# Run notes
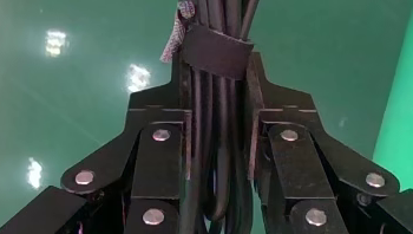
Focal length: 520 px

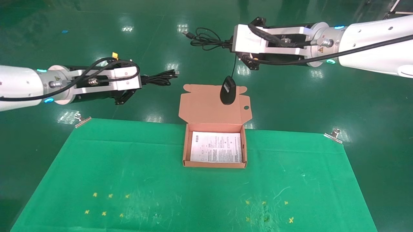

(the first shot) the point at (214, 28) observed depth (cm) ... 14.4
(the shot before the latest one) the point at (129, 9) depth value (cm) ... 72.0
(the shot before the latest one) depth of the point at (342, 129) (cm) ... 49.5
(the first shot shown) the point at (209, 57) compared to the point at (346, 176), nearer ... point at (346, 176)
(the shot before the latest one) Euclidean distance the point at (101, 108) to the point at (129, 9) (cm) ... 15.9
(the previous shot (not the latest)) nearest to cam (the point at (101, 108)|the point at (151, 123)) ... point at (151, 123)
